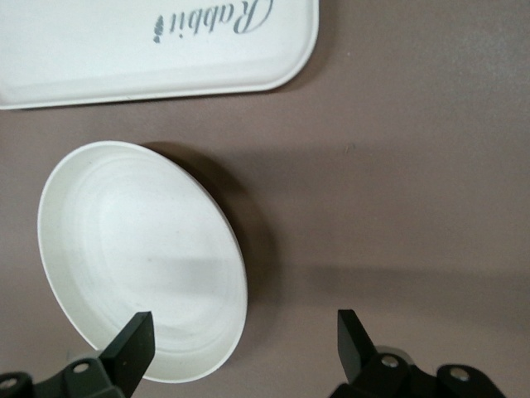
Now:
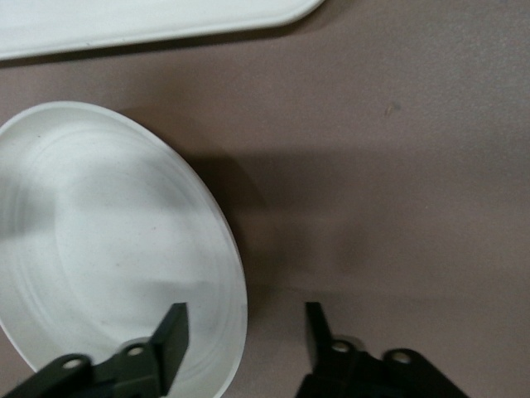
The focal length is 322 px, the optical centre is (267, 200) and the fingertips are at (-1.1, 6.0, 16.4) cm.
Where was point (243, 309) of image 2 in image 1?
[246, 287]
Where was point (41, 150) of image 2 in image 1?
[92, 172]
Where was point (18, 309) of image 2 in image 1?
[72, 293]
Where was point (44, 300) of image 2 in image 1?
[91, 287]
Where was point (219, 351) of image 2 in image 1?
[229, 321]
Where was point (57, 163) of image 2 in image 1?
[102, 181]
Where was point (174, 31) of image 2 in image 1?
[191, 91]
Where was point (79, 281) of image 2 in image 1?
[118, 272]
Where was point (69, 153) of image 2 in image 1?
[112, 174]
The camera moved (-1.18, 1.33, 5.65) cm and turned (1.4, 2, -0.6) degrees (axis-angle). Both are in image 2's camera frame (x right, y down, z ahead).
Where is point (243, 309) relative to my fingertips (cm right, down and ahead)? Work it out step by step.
Match in image 1: (246, 287)
Lens distortion: small, but the point shifts too little to triangulate reliably
Depth by eye ≈ 16.1 cm
Right of the camera = (x − centre x) × depth ÷ focal length = (243 − 267) × 16.1 ÷ 322 = -1.2 cm
Down from the camera = (y − centre y) × depth ÷ focal length = (309 − 200) × 16.1 ÷ 322 = 5.5 cm
Offset = (right, down, depth) − fingertips = (-1.2, 5.5, 16.1) − (-1.1, 6.0, 16.4) = (-0.1, -0.5, -0.3) cm
Would closing now pinch that exact spot? yes
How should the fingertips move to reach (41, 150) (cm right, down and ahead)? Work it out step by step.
Match in image 1: (92, 172)
Lens distortion: small
Without the rotation = (92, 172) rotated by (-1.4, -2, 0.6) degrees = (78, 178)
Shift in x = 78 − 41 = 37 px
Pixels from centre = 78 − 267 = -189 px
Depth = (focal length × move right − pixels from centre × move ahead) ÷ shift = (322 × (-1.18) − (-189) × 5.65) ÷ 37 = (-379.96 − (-1067.85)) ÷ 37 = 687.89 ÷ 37 = 18.6 cm
Right of the camera = (x − centre x) × depth ÷ focal length = (41 − 267) × 18.6 ÷ 322 = -13.1 cm
Down from the camera = (y − centre y) × depth ÷ focal length = (150 − 200) × 18.6 ÷ 322 = -2.9 cm
Offset = (right, down, depth) − fingertips = (-13.1, -2.9, 18.6) − (-1.1, 6.0, 16.4) = (-12.0, -8.9, 2.2) cm
Would closing now pinch that exact spot? no
